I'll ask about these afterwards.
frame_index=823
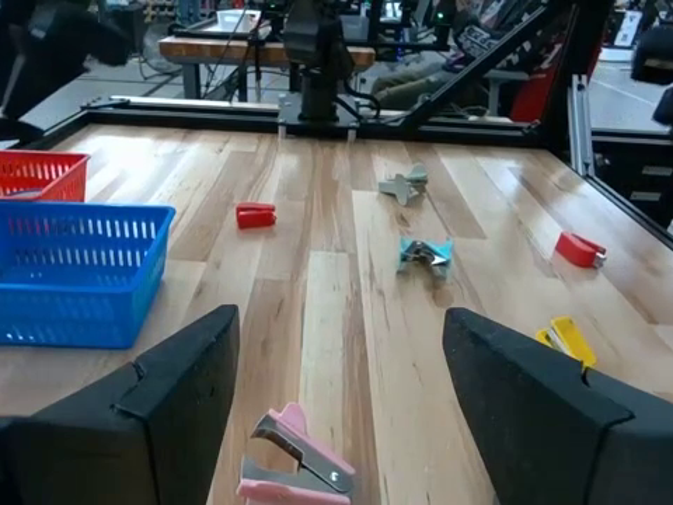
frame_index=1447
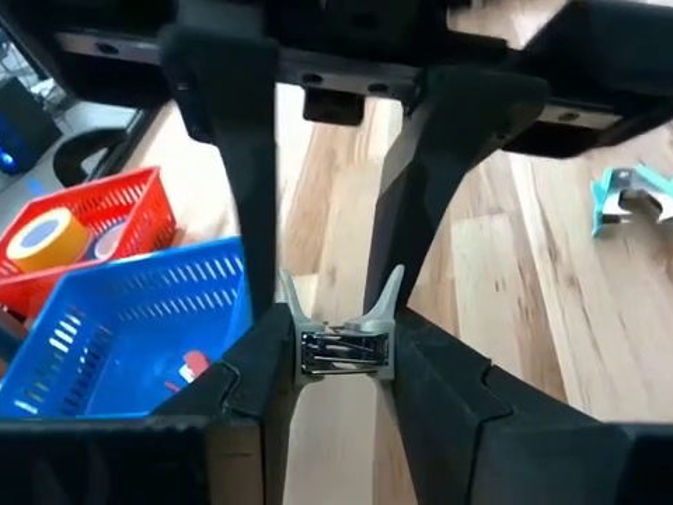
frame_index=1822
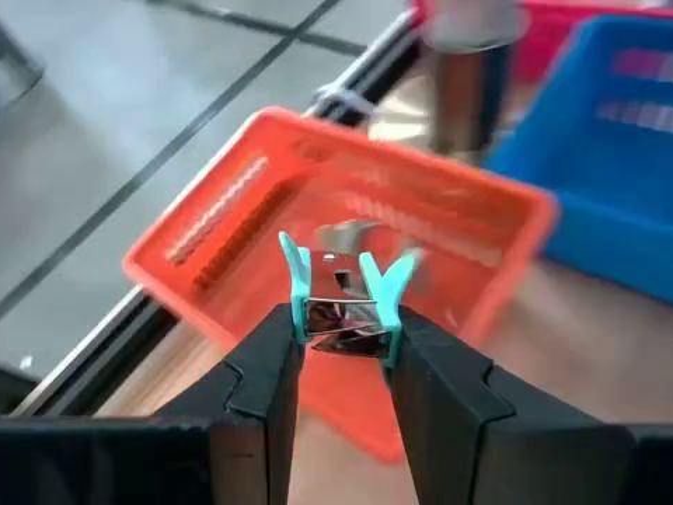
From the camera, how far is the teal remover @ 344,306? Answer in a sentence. From the lens, the teal remover @ 344,306 is about 10.3 centimeters away.
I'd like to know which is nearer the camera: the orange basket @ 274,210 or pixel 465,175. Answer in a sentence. Between the orange basket @ 274,210 and pixel 465,175, the one closer to the camera is pixel 465,175.
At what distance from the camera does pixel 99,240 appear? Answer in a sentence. The camera is separated from pixel 99,240 by 160.9 centimeters.
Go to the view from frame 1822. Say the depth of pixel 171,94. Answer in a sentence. Seen from the camera, pixel 171,94 lies at a depth of 204.1 centimeters.
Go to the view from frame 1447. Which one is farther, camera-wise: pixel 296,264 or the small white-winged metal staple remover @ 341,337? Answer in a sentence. Depth comparison of pixel 296,264 and the small white-winged metal staple remover @ 341,337: the farther is pixel 296,264.
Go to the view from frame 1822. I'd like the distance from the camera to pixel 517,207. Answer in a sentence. Seen from the camera, pixel 517,207 lies at a depth of 18.3 centimeters.
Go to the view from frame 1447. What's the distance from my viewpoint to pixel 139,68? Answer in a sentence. Measured from the camera, pixel 139,68 is 13.5 centimeters away.
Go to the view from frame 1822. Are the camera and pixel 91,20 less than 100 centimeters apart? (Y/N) N.
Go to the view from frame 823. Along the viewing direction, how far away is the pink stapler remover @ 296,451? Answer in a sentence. The photo places the pink stapler remover @ 296,451 at a depth of 22.9 centimeters.
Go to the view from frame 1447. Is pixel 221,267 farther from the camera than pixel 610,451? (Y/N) Y.
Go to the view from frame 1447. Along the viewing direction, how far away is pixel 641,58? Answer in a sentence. From where the picture was taken, pixel 641,58 is about 11.5 centimeters away.
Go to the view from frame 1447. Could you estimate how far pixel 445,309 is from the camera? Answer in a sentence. In camera coordinates, pixel 445,309 has a depth of 26.7 centimeters.
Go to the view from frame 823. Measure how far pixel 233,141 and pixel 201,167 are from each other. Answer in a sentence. Between pixel 233,141 and pixel 201,167, the distance is 12.4 centimeters.
